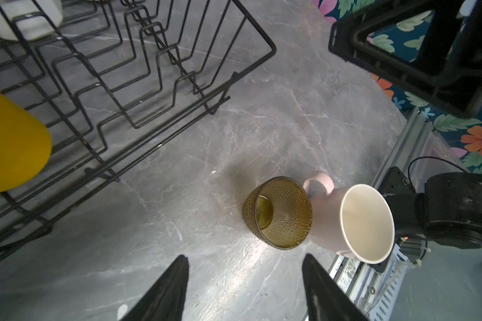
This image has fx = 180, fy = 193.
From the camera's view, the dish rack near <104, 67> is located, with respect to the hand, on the left.
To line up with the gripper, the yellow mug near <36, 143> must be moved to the right in this image.
